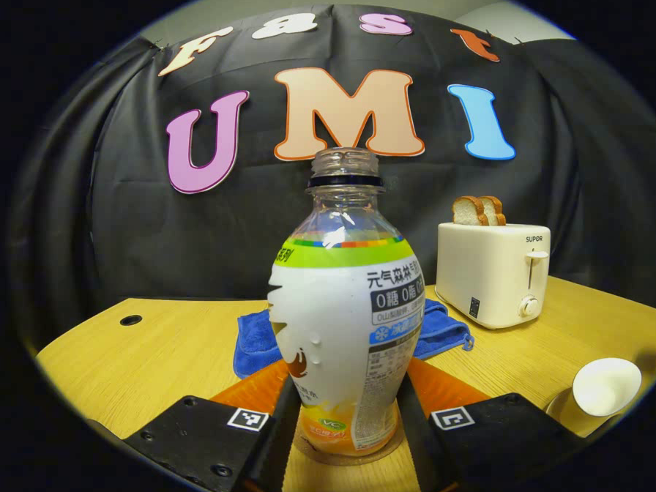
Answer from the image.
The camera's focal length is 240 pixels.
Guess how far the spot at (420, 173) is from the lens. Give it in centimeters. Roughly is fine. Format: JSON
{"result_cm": 49}

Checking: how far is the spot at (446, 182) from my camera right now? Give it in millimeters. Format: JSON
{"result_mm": 495}

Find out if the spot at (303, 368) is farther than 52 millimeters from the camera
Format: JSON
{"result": true}

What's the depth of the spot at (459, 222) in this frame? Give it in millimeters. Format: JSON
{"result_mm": 349}

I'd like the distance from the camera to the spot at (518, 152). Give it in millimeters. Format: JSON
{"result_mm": 485}

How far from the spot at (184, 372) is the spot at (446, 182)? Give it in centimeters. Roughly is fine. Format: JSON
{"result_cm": 65}

